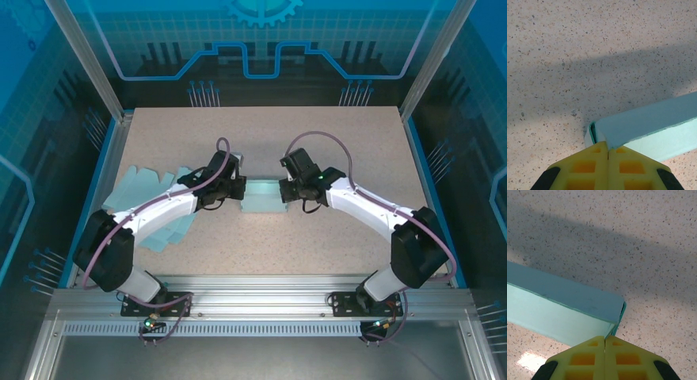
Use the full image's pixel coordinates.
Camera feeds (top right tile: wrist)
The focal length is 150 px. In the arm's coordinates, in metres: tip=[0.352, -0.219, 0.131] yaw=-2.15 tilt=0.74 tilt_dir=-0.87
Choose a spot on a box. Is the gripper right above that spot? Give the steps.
Box: at (670, 123)
Going straight down, the gripper lands at: (587, 140)
Offset right in the picture: about 0.043 m
Offset up in the picture: about 0.018 m
Picture right, in the arm's axes = (cos(yaw), sin(yaw)) = (cos(-2.15), sin(-2.15)) = (-0.547, -0.837)
Picture up, in the arm's axes = (-sin(yaw), cos(yaw)) = (0.837, -0.547)
Move = offset right * picture right + offset up * picture up = 0.043 * (-0.547, -0.837) + 0.018 * (0.837, -0.547) = (-0.008, -0.046) m
Goal = tip + move = (0.352, -0.219) + (-0.008, -0.046) = (0.344, -0.265) m
Distance to move = sqrt((-0.008)^2 + (-0.046)^2) = 0.047 m
Lined up (within 0.02 m)? 0.047 >= 0.02, so no
